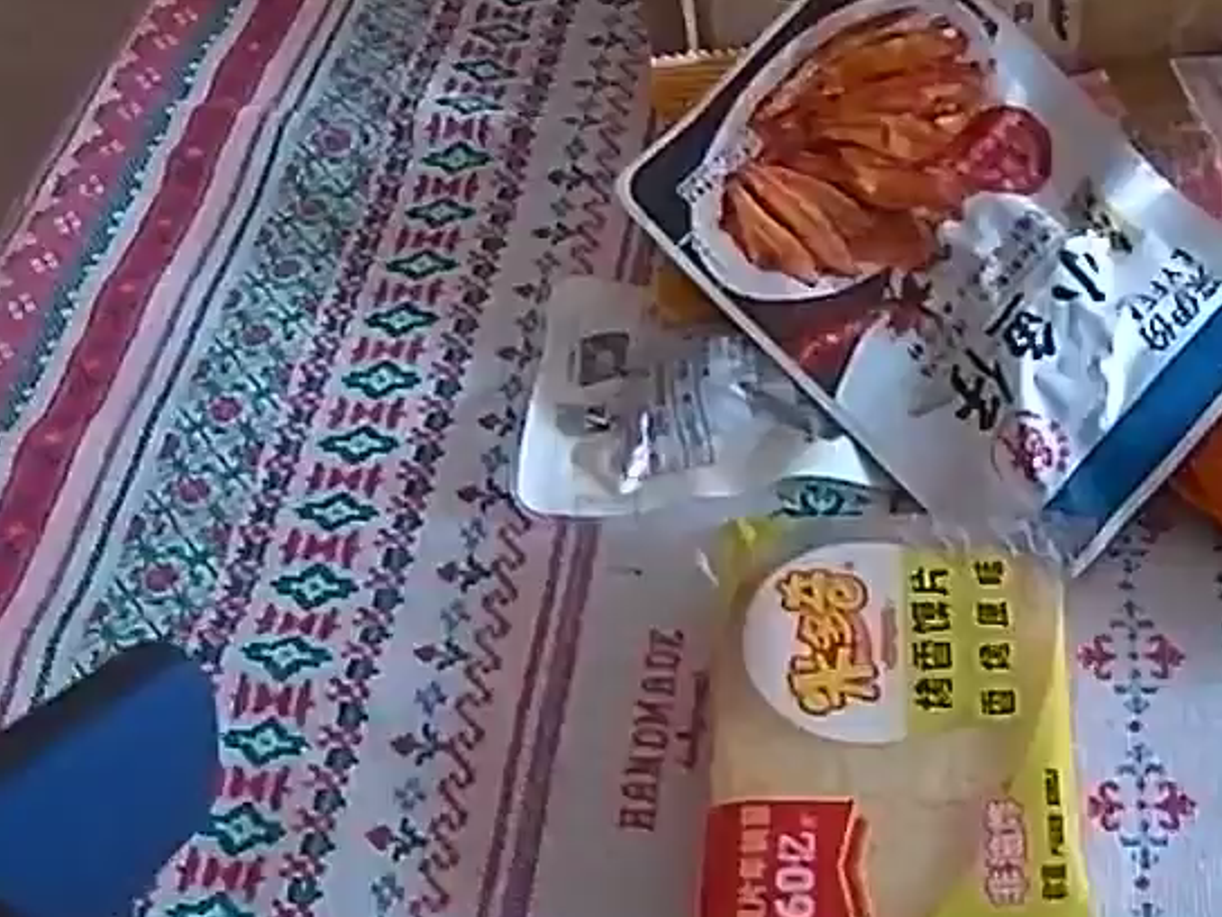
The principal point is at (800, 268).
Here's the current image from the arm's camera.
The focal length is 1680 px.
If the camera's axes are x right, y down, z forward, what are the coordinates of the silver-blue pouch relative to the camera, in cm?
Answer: (3.3, -0.4, 31.2)
